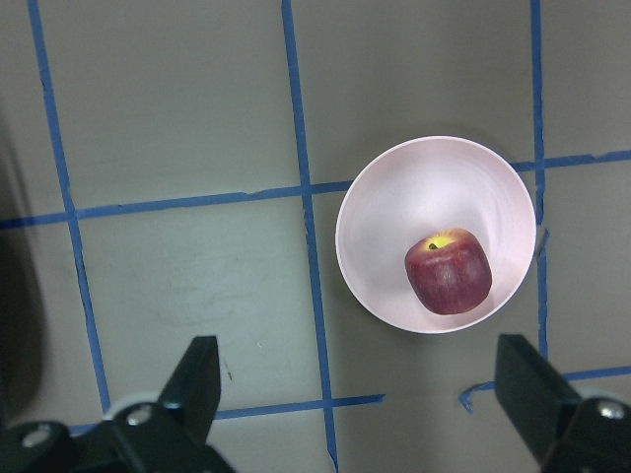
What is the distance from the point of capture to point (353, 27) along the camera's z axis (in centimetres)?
44.3

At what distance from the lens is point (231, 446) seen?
1.671 ft

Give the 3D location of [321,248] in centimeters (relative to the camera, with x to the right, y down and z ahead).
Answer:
(-0.2, 1.5, 47.7)

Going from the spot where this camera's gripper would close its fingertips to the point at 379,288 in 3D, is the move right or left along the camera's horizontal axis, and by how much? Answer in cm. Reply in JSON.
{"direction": "right", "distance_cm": 4.5}

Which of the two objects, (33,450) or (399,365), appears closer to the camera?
(33,450)

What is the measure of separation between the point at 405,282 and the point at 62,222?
354 mm

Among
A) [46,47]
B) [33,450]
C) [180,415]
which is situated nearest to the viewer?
[33,450]

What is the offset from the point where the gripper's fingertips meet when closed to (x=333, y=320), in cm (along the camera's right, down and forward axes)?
(-0.1, 5.3, 33.1)

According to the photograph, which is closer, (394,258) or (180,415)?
(180,415)

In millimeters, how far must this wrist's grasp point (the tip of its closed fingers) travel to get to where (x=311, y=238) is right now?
319

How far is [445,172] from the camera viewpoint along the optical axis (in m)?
0.462

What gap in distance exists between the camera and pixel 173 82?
1.465 feet

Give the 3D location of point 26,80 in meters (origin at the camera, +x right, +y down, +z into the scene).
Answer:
(-0.286, -0.149, 0.442)

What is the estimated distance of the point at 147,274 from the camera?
47.6cm

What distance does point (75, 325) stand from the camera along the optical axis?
18.98 inches

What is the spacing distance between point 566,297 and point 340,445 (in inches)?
11.59

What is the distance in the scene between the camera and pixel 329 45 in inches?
17.53

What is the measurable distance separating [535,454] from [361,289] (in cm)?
34.5

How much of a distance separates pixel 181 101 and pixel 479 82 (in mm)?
293

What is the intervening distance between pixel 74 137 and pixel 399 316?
36.9cm

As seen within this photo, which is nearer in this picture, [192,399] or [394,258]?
[192,399]

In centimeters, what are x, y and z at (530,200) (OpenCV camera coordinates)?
(21.4, -3.5, 47.5)

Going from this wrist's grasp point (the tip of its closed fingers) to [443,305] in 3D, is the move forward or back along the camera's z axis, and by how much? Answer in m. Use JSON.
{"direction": "forward", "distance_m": 0.257}

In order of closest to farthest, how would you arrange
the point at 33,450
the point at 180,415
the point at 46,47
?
the point at 33,450 < the point at 180,415 < the point at 46,47

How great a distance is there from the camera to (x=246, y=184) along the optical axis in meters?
0.464

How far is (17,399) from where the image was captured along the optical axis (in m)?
0.493

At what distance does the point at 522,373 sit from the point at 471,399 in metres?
0.424
